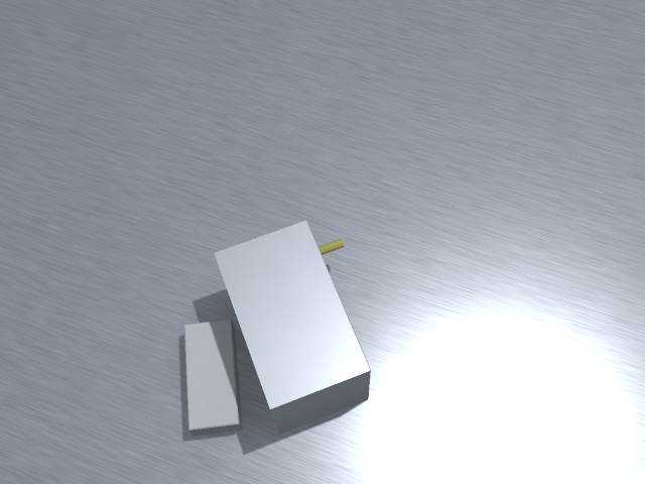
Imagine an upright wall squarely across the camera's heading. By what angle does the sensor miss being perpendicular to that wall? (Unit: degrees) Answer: 26
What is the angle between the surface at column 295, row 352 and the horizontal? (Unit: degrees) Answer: 0
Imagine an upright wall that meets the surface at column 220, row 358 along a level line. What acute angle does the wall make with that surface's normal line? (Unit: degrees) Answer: 0
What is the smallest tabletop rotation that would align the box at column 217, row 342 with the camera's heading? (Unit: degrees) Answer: 3
